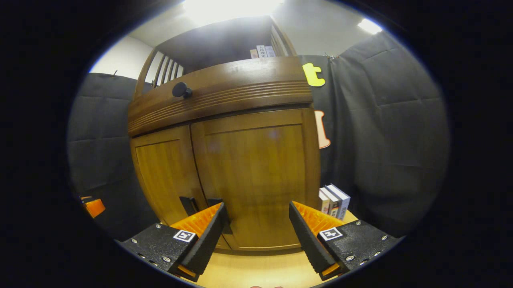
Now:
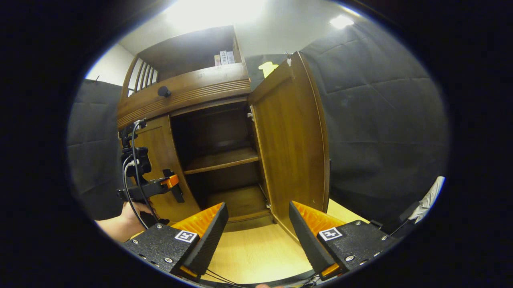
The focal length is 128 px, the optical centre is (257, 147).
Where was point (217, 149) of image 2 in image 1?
hidden
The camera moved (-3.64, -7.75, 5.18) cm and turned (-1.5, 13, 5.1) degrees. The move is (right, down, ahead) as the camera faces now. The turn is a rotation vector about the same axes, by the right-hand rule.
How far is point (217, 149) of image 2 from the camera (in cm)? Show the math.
Match in image 1: hidden, so can't triangulate
Depth ≈ 74.0 cm
